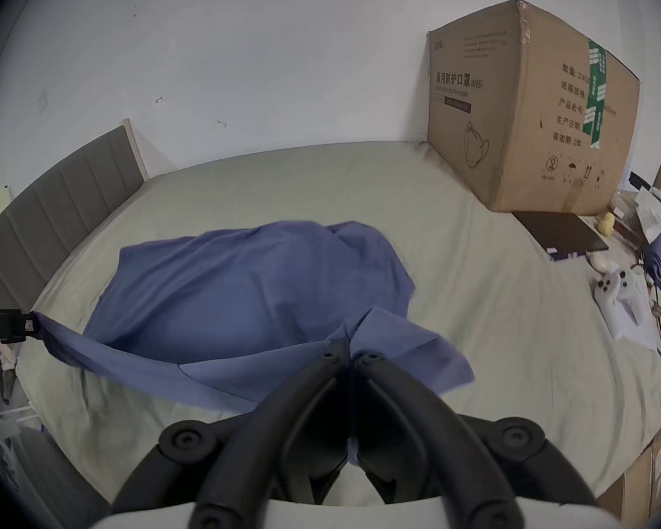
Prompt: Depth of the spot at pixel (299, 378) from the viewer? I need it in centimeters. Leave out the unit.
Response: 7.9

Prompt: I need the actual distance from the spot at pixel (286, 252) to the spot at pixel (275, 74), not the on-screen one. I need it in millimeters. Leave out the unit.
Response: 839

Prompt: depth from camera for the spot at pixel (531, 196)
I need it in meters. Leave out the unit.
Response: 0.413

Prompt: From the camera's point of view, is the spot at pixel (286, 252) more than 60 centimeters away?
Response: nope

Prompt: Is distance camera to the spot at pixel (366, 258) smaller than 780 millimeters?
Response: yep

